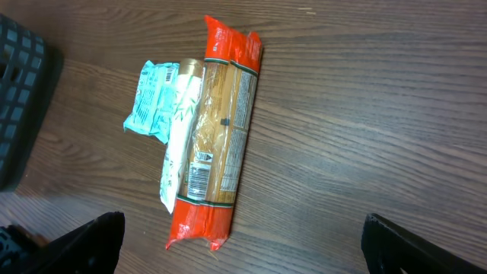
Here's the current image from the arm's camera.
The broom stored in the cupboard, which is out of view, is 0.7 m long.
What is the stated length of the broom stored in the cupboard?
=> 0.7 m
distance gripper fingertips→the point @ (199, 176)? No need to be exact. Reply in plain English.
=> About 217 mm from the point @ (199, 176).
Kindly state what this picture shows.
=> The picture shows several packets grouped on a wooden surface, with part of a dark container at the left edge and dark gripper parts at the bottom.
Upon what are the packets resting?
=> A brown wood-grain surface
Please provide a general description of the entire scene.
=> Three packets lie close together on a brown wood-grain surface: a long one with red-orange ends, a silver and white one, and a small teal and white one. Part of a dark, slotted container is visible at the left edge, and dark gripper parts appear along the lower edge. The right side of the surface is largely empty.
